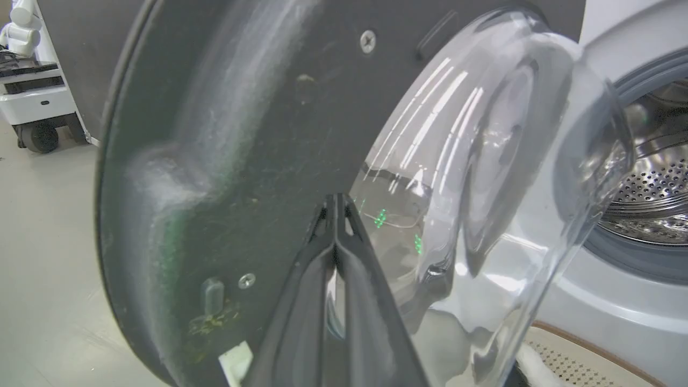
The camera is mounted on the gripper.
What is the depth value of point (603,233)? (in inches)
16.1 inches
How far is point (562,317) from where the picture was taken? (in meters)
0.470 meters
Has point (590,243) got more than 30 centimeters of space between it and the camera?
Yep
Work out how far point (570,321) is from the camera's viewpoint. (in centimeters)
46.3 centimeters
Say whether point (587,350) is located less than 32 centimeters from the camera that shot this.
Nope
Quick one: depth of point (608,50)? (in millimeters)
316 millimeters
